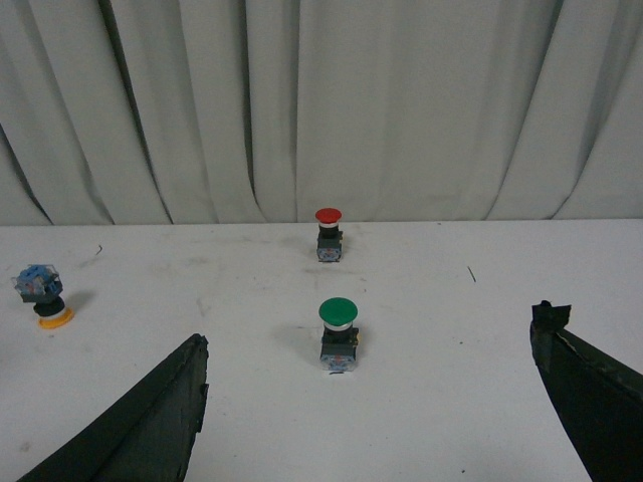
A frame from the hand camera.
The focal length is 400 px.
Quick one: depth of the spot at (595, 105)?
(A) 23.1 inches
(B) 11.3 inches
A
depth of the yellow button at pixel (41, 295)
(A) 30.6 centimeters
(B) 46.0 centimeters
B
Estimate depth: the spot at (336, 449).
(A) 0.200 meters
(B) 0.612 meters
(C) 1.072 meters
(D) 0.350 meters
D
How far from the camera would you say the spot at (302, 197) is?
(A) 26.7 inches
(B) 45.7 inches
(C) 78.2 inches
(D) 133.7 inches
A
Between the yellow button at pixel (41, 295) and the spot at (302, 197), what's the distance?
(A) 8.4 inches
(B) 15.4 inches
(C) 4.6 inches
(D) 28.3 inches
B
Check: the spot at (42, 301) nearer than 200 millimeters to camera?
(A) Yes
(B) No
B
